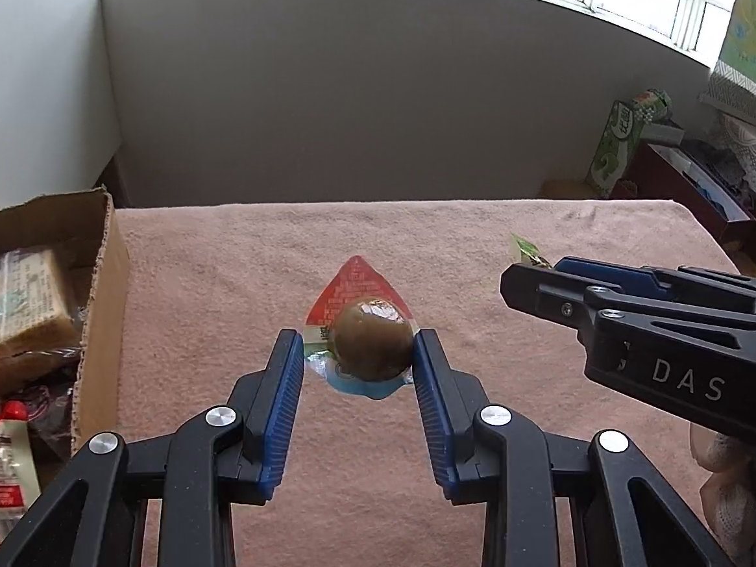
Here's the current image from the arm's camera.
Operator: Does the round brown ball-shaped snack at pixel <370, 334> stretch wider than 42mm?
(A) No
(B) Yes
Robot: A
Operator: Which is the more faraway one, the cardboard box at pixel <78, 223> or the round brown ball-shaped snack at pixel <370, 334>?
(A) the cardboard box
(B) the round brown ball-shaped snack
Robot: A
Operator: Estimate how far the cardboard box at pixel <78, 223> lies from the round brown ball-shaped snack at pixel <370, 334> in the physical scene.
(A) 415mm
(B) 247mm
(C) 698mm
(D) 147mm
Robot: B
